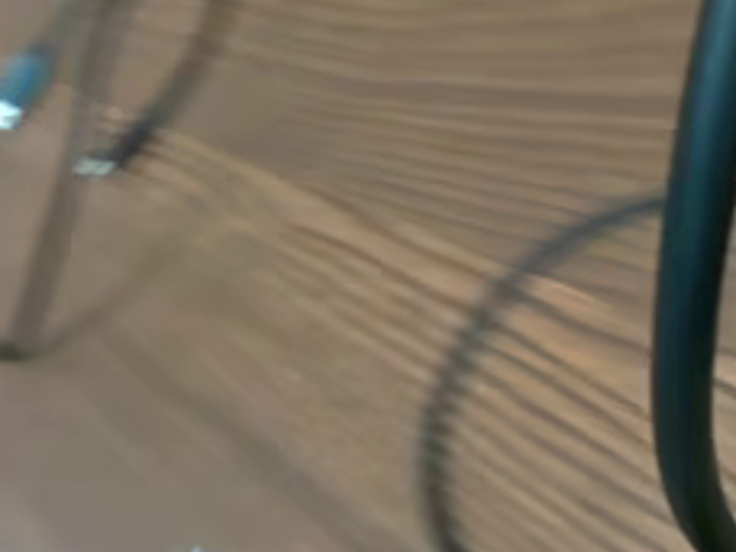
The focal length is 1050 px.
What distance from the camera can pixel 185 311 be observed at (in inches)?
14.07

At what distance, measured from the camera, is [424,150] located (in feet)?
1.050

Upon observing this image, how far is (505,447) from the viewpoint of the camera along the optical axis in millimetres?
248

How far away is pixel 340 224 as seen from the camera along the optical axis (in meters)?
0.327

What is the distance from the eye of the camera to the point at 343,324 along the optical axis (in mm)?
304

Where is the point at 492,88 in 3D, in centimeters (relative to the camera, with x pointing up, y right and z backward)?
(5.7, 3.8, -31.4)

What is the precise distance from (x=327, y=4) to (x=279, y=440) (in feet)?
0.585

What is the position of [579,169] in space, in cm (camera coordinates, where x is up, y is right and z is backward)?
(2.8, 5.7, -27.5)

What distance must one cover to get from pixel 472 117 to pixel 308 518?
125 mm

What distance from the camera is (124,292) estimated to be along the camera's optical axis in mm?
386

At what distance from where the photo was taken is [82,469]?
34.9 cm

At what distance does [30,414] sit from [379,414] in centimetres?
16.2

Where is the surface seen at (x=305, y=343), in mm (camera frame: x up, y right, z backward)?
(-20, -17, -311)

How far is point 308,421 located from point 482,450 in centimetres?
6.1

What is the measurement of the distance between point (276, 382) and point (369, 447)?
0.047 metres

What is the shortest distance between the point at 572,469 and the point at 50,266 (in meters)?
0.266

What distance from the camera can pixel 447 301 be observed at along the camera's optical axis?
0.927 feet

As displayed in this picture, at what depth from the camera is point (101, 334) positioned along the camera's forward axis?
1.254 feet
